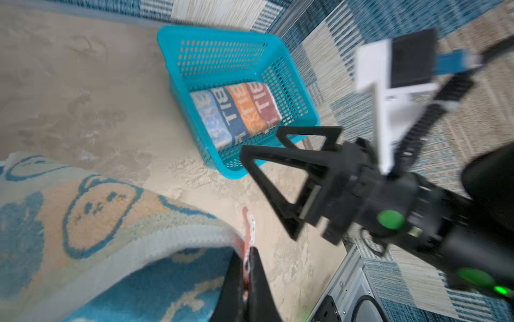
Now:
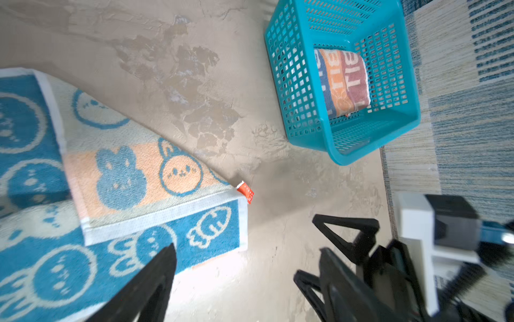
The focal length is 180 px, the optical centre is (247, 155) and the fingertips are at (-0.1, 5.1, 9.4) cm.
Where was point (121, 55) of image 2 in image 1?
[23, 133]
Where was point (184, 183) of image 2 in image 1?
[97, 227]
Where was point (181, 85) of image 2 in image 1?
[89, 145]
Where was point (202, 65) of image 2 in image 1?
[110, 124]
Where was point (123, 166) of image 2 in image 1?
[21, 221]
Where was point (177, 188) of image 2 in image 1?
[86, 237]
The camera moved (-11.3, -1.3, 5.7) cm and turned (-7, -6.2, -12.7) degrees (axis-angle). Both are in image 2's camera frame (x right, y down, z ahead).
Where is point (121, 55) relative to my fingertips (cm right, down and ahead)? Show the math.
Match in image 1: (23, 133)
Lens distortion: small
Without the rotation = (23, 133) rotated by (7, 6.2, 12.7) degrees = (71, 71)
Shift in x = 71 - 121 = -50 px
Pixels from centre = 71 - 247 = -176 px
Depth = (focal length * move right - pixels from centre * move ahead) / shift = (180 * (-11.3) - (-176) * 5.7) / (-50) = (-2034 - (-1003.2)) / (-50) = -1030.8 / (-50) = 20.6 cm
Right of the camera ~ -14.3 cm
Down from the camera ~ -10.7 cm
From the fingertips = (right, down, depth) - fingertips = (-14.3, -10.7, 20.6) - (-0.1, 5.1, 9.4) = (-14.2, -15.8, 11.2) cm
Would the fingertips close on that exact spot? no
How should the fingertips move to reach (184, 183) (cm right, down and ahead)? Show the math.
Match in image 1: (97, 227)
Lens distortion: small
Without the rotation = (97, 227) rotated by (7, 6.2, 12.7) degrees = (123, 170)
Shift in x = 123 - 184 = -61 px
Pixels from centre = 123 - 247 = -124 px
Depth = (focal length * move right - pixels from centre * move ahead) / shift = (180 * (-11.3) - (-124) * 5.7) / (-61) = (-2034 - (-706.8)) / (-61) = -1327.2 / (-61) = 21.8 cm
Right of the camera ~ -7.6 cm
Down from the camera ~ 3.1 cm
From the fingertips = (right, down, depth) - fingertips = (-7.6, 3.1, 21.8) - (-0.1, 5.1, 9.4) = (-7.5, -2.0, 12.4) cm
Would the fingertips close on that exact spot? no
